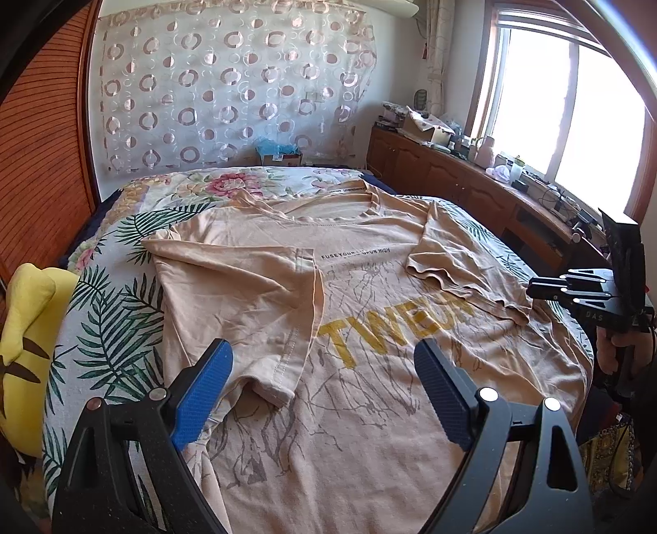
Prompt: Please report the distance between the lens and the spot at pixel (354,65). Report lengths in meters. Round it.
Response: 1.49 m

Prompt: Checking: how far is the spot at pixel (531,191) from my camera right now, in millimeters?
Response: 1097 mm

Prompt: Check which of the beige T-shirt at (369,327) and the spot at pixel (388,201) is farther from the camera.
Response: the spot at pixel (388,201)

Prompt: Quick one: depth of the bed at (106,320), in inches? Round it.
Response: 7 in

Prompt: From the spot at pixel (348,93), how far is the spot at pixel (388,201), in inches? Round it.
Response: 71 in

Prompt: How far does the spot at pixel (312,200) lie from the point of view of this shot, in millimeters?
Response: 369 mm

